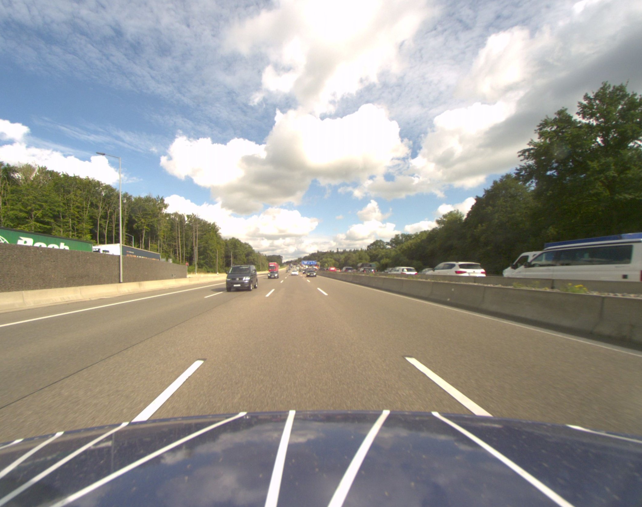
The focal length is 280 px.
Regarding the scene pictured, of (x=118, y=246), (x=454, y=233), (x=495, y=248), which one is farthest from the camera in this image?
(x=454, y=233)

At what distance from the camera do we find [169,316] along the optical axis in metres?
9.88

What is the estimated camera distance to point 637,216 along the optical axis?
3721 centimetres

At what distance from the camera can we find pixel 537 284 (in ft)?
30.9

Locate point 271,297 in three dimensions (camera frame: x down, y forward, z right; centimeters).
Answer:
(265, 1615, -308)

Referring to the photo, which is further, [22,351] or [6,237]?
[6,237]

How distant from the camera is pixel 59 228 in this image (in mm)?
69201

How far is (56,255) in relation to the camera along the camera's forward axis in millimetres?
17574

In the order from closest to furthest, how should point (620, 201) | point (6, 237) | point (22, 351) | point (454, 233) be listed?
1. point (22, 351)
2. point (6, 237)
3. point (620, 201)
4. point (454, 233)

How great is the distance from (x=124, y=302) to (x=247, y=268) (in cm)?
858

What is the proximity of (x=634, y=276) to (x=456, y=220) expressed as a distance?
72729 mm

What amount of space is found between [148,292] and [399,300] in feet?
63.7

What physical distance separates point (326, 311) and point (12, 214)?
8887 centimetres

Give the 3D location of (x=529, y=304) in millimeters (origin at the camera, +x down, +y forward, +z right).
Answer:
(1399, 8009, 5493)

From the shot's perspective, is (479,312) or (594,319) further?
(479,312)

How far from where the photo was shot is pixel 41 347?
573 cm

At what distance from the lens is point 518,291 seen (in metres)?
8.70

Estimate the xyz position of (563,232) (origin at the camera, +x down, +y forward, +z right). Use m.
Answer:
(-2.96, 48.43, 37.68)

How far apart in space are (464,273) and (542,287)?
23.2ft

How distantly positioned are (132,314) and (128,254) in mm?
26082

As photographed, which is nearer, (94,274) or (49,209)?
(94,274)

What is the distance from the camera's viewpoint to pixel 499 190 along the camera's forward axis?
204ft

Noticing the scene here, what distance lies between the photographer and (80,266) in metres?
19.7
